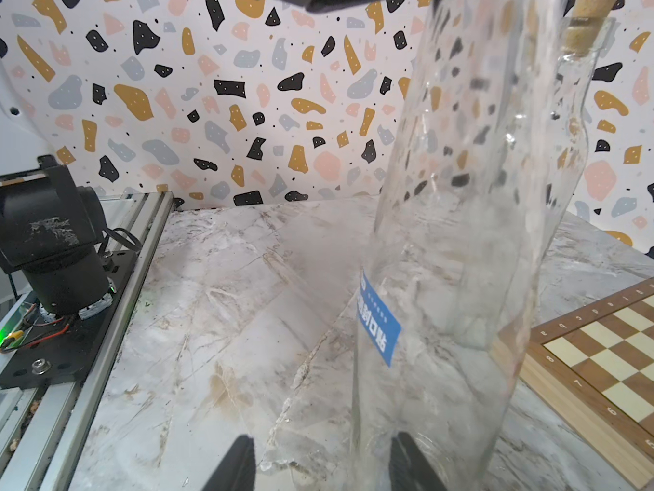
Which way must you shift to be aligned with the wooden chessboard @ <646, 367>: left or right?
Answer: Right
From the fingertips, how far forward (along the gripper axis) is the wooden chessboard @ <646, 367>? Round it.
Answer: 15 cm
